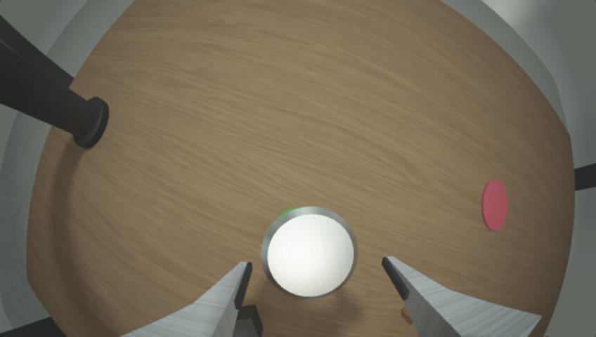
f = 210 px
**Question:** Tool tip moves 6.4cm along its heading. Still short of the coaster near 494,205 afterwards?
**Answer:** Yes.

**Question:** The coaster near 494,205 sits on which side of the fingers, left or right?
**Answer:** right

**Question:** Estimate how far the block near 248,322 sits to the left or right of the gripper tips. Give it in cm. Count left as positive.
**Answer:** 6.1

